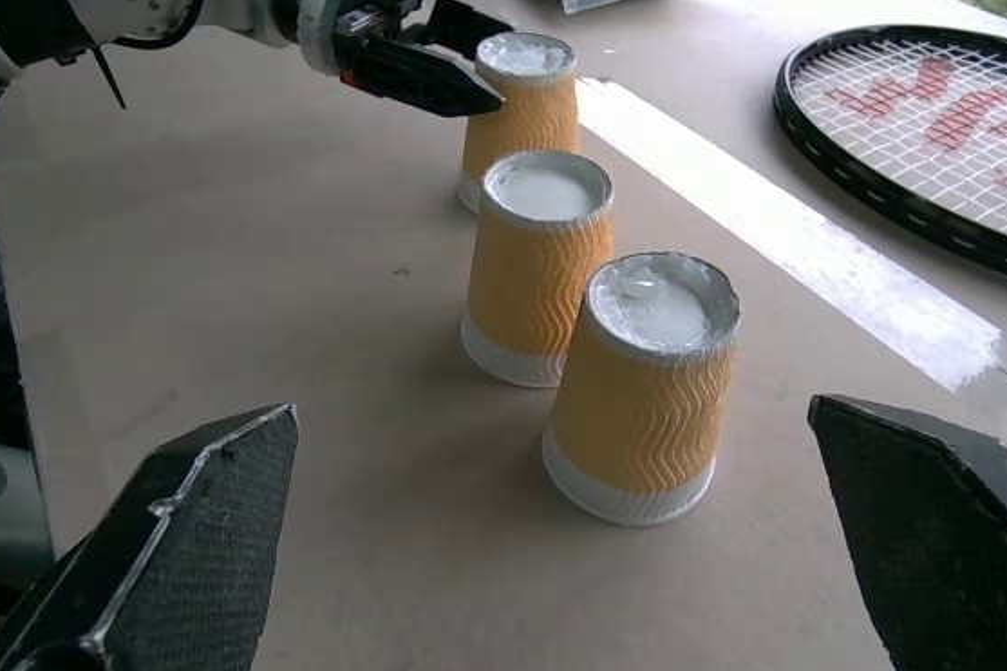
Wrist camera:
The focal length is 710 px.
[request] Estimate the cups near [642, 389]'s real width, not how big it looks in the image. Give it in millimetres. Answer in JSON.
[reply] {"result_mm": 58}
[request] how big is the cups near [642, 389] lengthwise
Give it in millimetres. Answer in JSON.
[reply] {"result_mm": 104}
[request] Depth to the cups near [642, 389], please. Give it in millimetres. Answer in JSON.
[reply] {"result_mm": 240}
